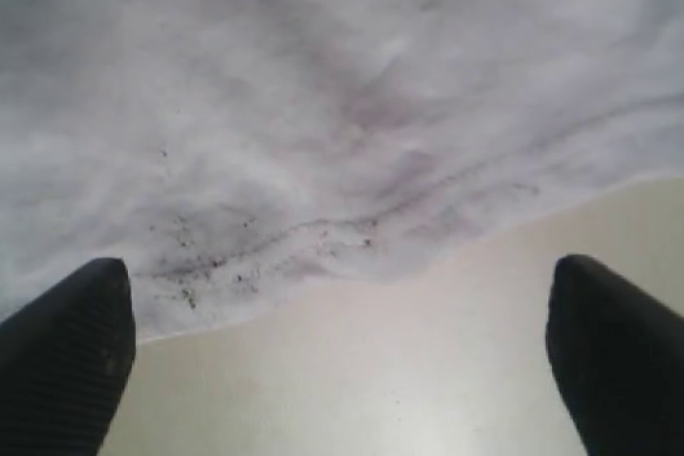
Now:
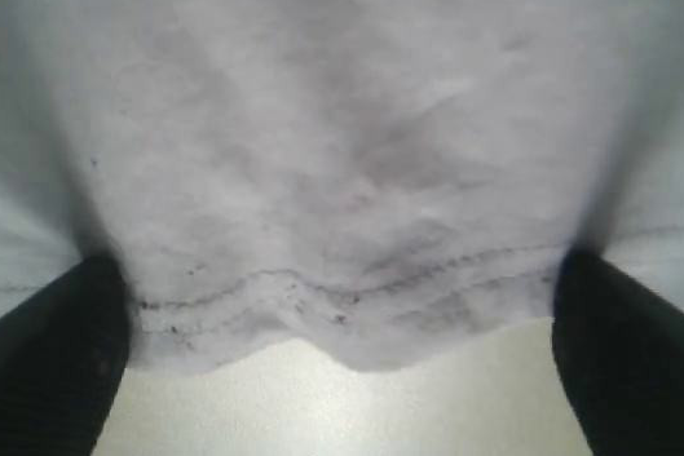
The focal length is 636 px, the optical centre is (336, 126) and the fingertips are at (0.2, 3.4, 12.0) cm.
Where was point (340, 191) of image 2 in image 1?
[340, 140]
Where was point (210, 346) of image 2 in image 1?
[270, 289]
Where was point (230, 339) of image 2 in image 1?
[284, 282]
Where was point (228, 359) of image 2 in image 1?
[286, 301]
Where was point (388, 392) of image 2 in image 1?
[416, 292]
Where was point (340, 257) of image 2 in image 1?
[354, 192]
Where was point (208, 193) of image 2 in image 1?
[245, 165]
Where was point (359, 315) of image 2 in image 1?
[380, 235]
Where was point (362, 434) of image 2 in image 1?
[408, 335]
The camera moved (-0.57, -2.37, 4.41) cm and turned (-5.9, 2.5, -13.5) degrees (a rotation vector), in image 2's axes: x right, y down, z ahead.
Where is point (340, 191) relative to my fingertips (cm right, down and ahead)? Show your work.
Match in image 1: (340, 140)
Lens distortion: small
Corrected for the turn = (340, 140) rotated by (5.9, -2.5, 13.5) degrees = (317, 72)
Parallax in y = 72 - 191 = -119 px
Pixels from centre = 72 - 126 = -54 px
Depth = (focal length × move down - pixels from centre × move ahead) / parallax = (636 × (-2.37) - (-54) × 4.41) / (-119) = (-1507.32 - (-238.14)) / (-119) = -1269.18 / (-119) = 10.7 cm
Right of the camera = (x - centre x) × depth / focal length = (340 - 336) × 10.7 / 636 = 0.1 cm
Down from the camera = (y - centre y) × depth / focal length = (191 - 126) × 10.7 / 636 = 1.1 cm
Offset = (right, down, depth) - fingertips = (0.1, 1.1, 10.7) - (0.2, 3.4, 12.0) = (-0.1, -2.3, -1.3) cm
Is that point where the fingertips would close? no
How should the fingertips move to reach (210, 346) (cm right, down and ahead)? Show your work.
Match in image 1: (270, 289)
Lens distortion: small
Corrected for the turn = (270, 289) rotated by (5.9, -2.5, 13.5) degrees = (215, 199)
Parallax in y = 199 - 346 = -147 px
Pixels from centre = 199 - 126 = 73 px
Depth = (focal length × move down - pixels from centre × move ahead) / parallax = (636 × (-2.37) - 73 × 4.41) / (-147) = (-1507.32 - 321.93) / (-147) = -1829.25 / (-147) = 12.4 cm
Right of the camera = (x - centre x) × depth / focal length = (210 - 336) × 12.4 / 636 = -2.5 cm
Down from the camera = (y - centre y) × depth / focal length = (346 - 126) × 12.4 / 636 = 4.3 cm
Offset = (right, down, depth) - fingertips = (-2.5, 4.3, 12.4) - (0.2, 3.4, 12.0) = (-2.7, 0.9, 0.4) cm
Is that point where the fingertips would close? maybe
